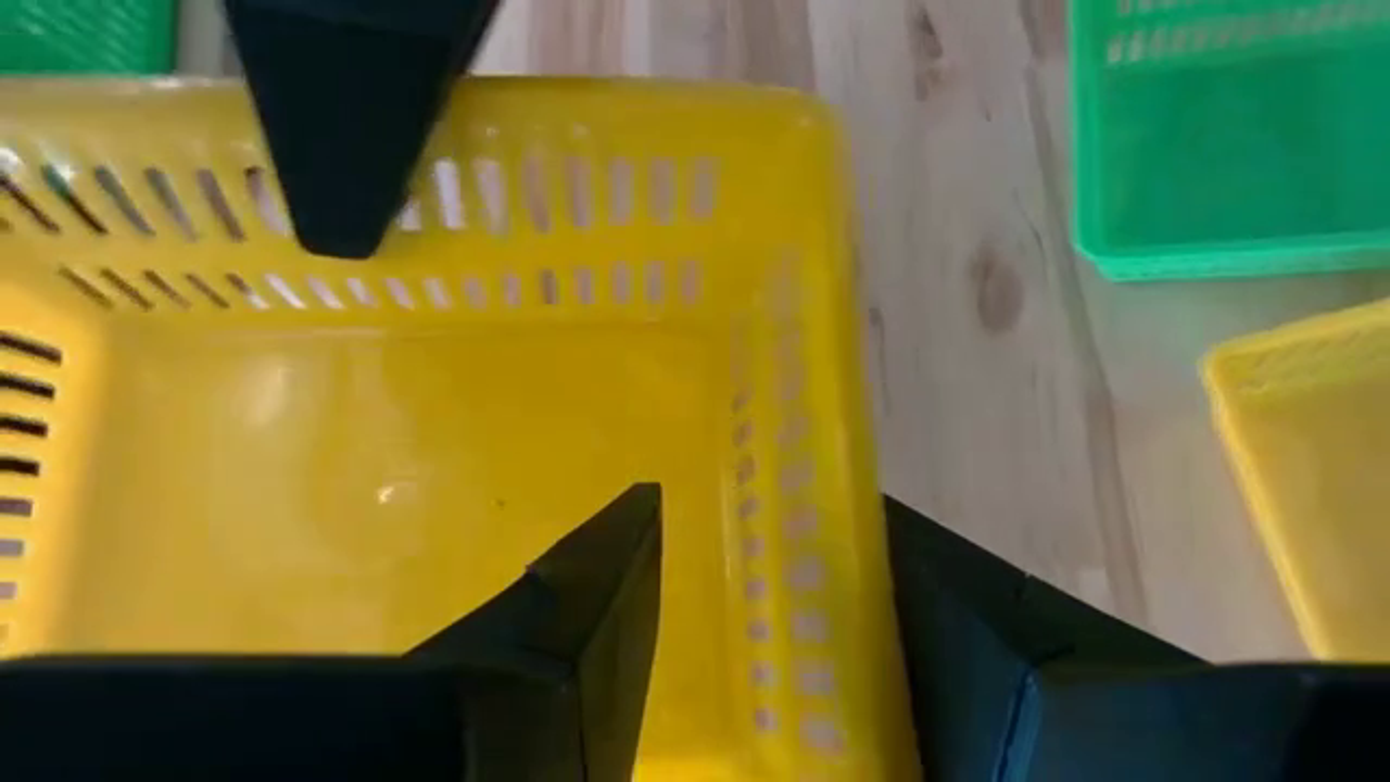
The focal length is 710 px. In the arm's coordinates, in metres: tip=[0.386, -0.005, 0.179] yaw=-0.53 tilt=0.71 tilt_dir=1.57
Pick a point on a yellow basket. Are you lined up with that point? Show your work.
Yellow basket: at (1299, 376)
Where the gripper would land if it went straight down: (775, 521)
Offset right in the image ≈ 0.126 m
Offset up in the image ≈ 0.053 m
Image right, in the arm's axes = (cos(yaw), sin(yaw)) = (cos(-0.53), sin(-0.53)) = (0.863, -0.506)
Image up, in the arm's axes = (-sin(yaw), cos(yaw)) = (0.506, 0.863)
Move = offset right × image right + offset up × image up = 0.126 × (0.863, -0.506) + 0.053 × (0.506, 0.863) = (0.136, -0.018) m
Goal = tip + move = (0.386, -0.005) + (0.136, -0.018) = (0.522, -0.023) m
Length of the move = √(0.136² + (-0.018)²) = 0.137 m
Lined up (within 0.02 m)? 0.137 ≥ 0.02, so no
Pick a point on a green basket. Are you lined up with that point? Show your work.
Green basket: at (1228, 87)
Where the gripper would land if it went straight down: (775, 521)
Offset right in the image ≈ 0.129 m
Offset up in the image ≈ 0.172 m
Image right, in the arm's axes = (cos(yaw), sin(yaw)) = (cos(-0.53), sin(-0.53)) = (0.863, -0.506)
Image up, in the arm's axes = (-sin(yaw), cos(yaw)) = (0.506, 0.863)
Move = offset right × image right + offset up × image up = 0.129 × (0.863, -0.506) + 0.172 × (0.506, 0.863) = (0.198, 0.083) m
Goal = tip + move = (0.386, -0.005) + (0.198, 0.083) = (0.584, 0.078) m
Length of the move = √(0.198² + 0.083²) = 0.215 m
Lined up (within 0.02 m)? 0.215 ≥ 0.02, so no
